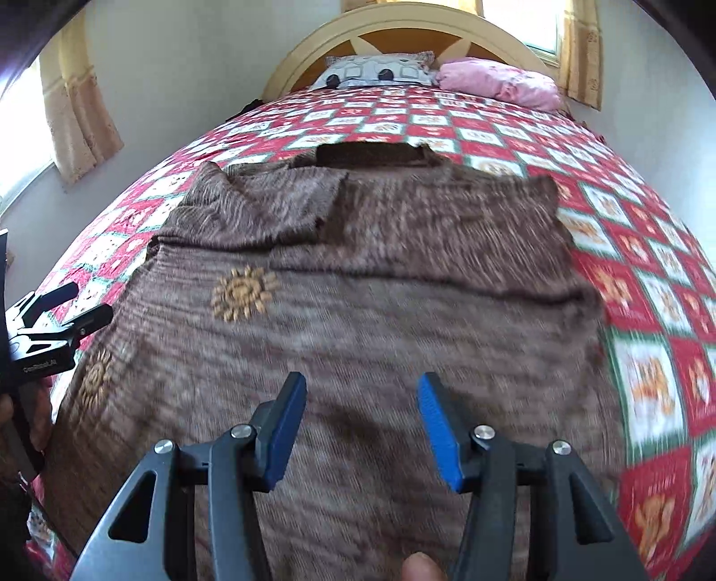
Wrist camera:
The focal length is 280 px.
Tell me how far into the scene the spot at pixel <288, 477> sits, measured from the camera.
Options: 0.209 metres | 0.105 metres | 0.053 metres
0.105 metres
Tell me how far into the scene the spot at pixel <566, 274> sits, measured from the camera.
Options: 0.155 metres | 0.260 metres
0.155 metres
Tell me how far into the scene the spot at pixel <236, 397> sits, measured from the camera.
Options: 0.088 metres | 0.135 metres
0.135 metres
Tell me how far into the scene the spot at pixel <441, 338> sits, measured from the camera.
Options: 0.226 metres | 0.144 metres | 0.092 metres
0.144 metres
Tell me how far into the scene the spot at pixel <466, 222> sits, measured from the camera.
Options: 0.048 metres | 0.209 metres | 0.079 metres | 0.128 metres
0.209 metres
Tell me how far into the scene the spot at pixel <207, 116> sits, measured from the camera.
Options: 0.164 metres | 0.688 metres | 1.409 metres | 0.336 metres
1.409 metres
